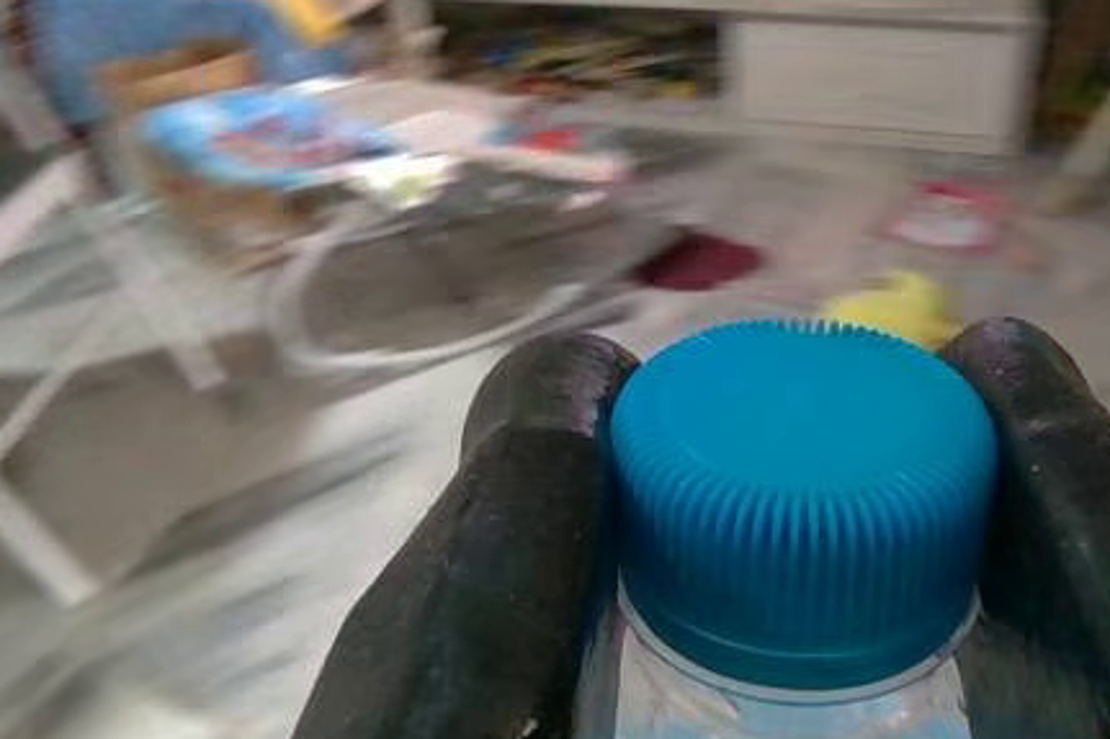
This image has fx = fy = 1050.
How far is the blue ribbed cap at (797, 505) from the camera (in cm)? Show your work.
Real size ~ 2.6 cm
Edges: (621, 505), (987, 505)
Size in the image = 987 - 621 = 366 px
Depth = focal length * real size / size in the image = 1050 * 2.6 / 366 = 7.5 cm
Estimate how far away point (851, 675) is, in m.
0.075
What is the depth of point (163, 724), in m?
1.022
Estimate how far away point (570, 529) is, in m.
0.067
